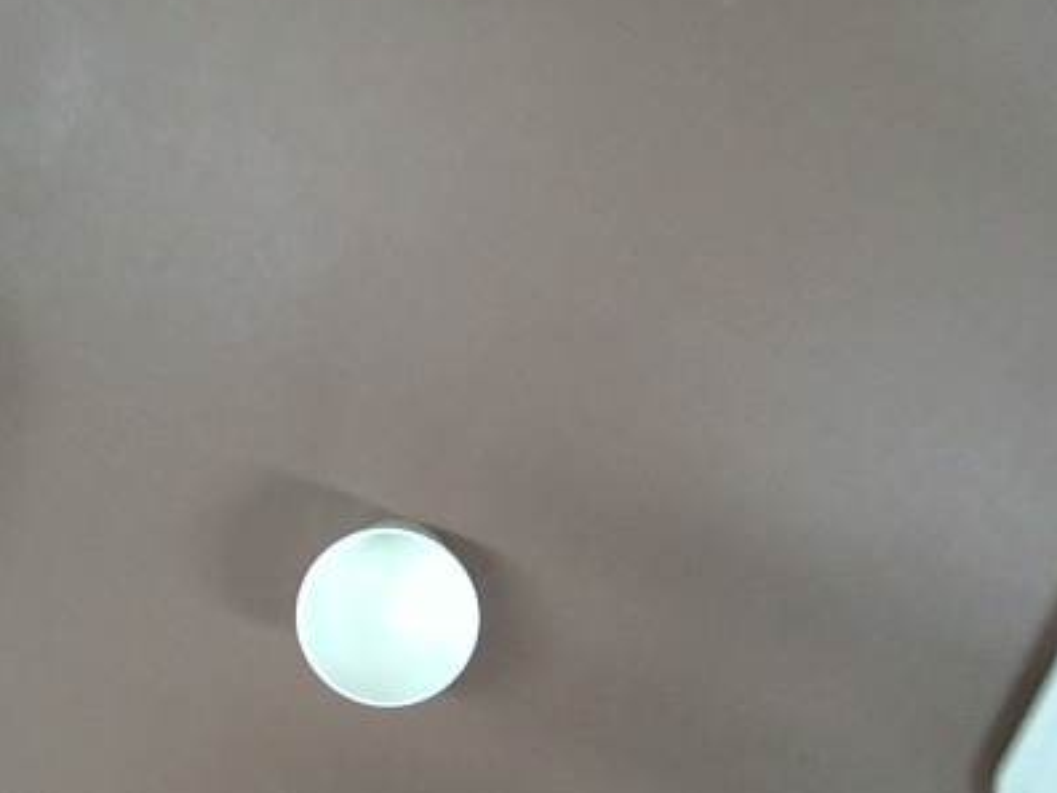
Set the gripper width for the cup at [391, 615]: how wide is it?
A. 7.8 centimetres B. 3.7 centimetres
A
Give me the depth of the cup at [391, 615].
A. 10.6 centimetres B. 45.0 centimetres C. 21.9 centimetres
B
